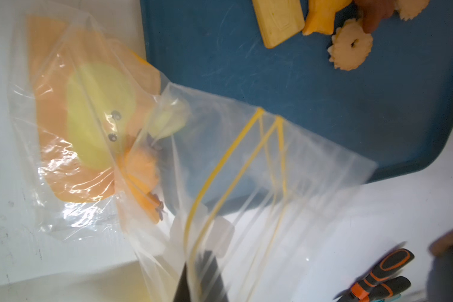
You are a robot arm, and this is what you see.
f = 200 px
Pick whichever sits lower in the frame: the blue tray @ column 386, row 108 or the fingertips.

The fingertips

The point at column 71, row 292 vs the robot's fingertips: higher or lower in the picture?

Lower

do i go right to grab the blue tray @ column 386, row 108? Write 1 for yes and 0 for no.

1

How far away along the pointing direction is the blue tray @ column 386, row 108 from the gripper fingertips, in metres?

Approx. 0.160 m

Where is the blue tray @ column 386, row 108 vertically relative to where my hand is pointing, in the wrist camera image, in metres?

Up 0.023 m

